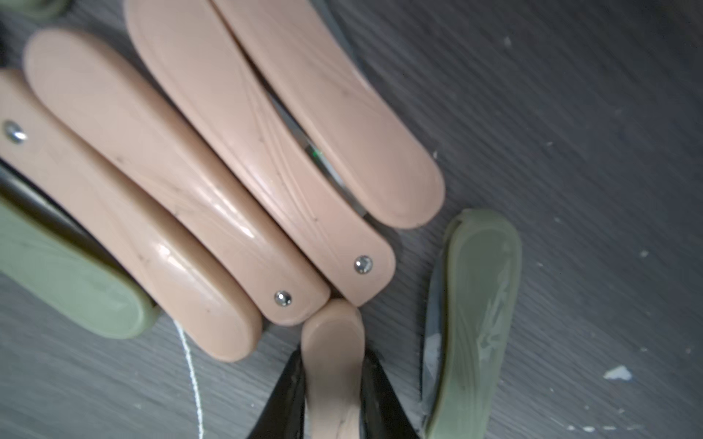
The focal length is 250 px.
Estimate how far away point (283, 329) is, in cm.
9.1
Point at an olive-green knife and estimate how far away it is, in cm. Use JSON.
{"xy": [475, 323], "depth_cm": 8.2}
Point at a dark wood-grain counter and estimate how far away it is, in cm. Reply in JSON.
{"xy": [589, 152], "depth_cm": 7.6}
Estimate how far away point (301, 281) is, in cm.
7.6
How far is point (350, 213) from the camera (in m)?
0.071
